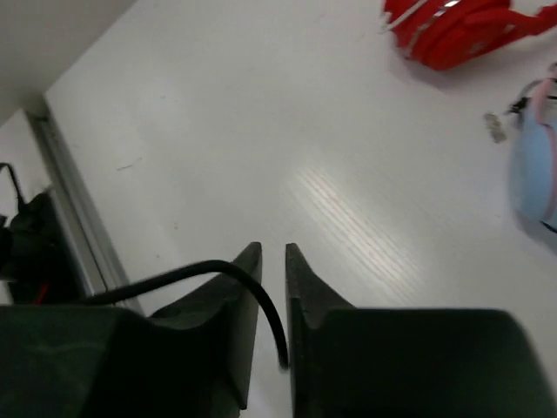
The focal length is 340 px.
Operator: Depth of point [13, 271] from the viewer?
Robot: About 0.386 m.
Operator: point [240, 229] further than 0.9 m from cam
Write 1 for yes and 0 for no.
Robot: 0
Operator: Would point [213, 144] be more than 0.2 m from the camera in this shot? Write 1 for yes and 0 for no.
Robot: 1
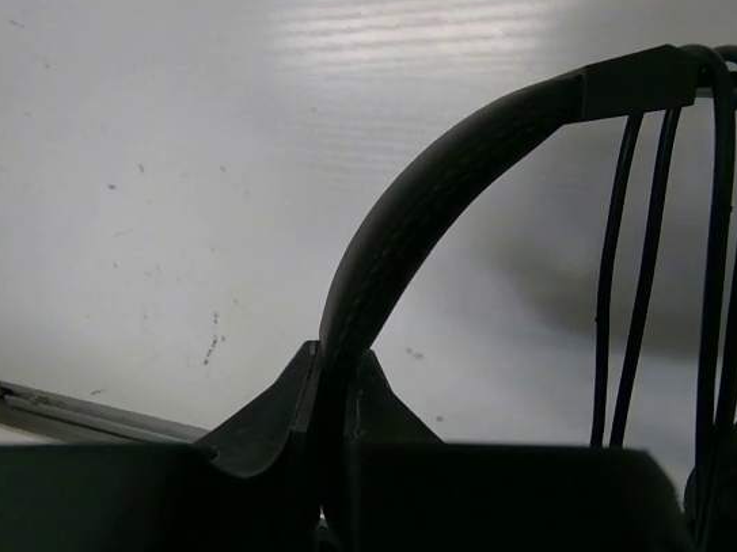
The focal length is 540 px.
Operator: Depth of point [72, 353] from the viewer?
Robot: About 0.363 m.
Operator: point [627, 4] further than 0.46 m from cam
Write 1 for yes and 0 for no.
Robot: 0
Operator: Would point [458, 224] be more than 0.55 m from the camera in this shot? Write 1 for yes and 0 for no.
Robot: 0
